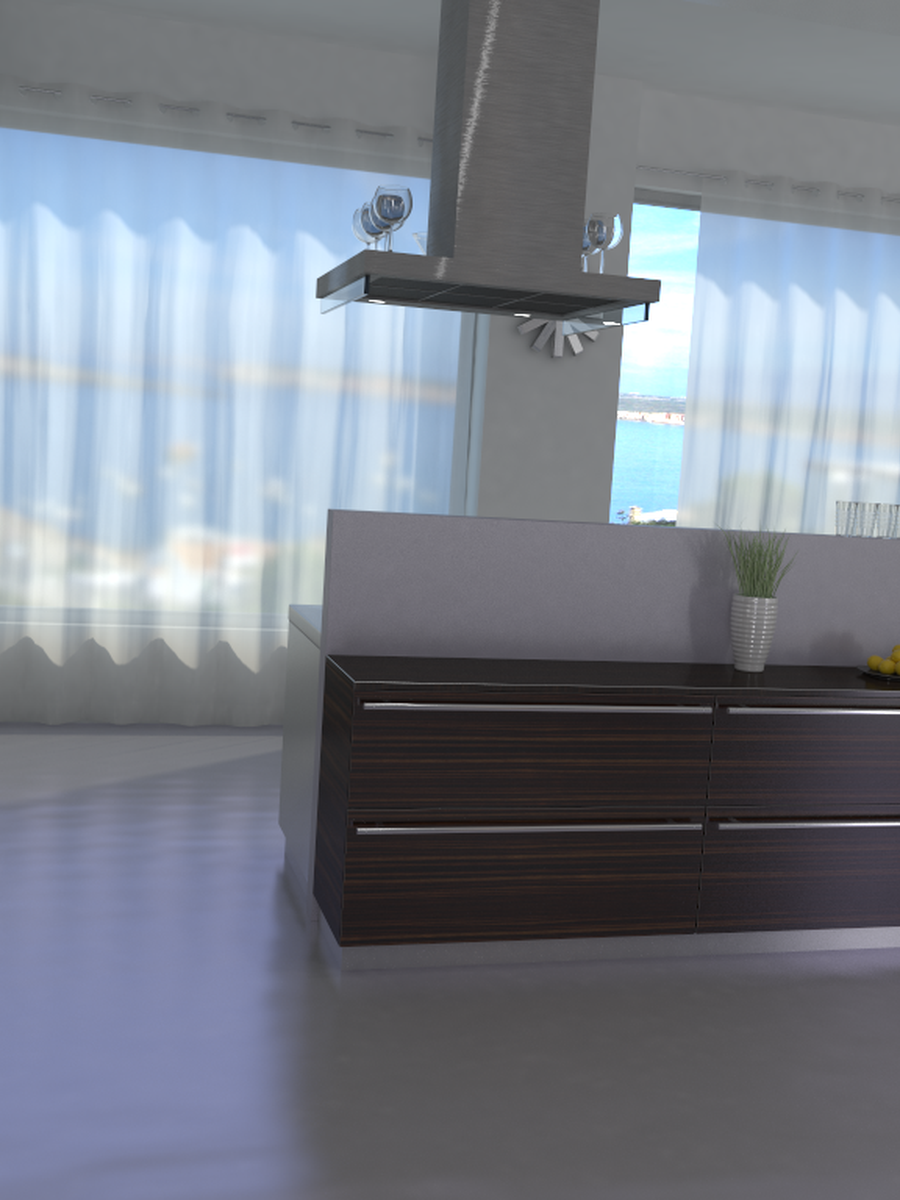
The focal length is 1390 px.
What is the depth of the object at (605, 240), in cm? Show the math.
Opposite edges: (613, 214), (601, 274)
Physical size ≈ 20.6 cm
Apparent size = √((613 − 601)² + (274 − 214)²) = 61 px
Depth = focal length × physical size ÷ apparent size = 1390 × 20.6 ÷ 61 = 469.4 cm
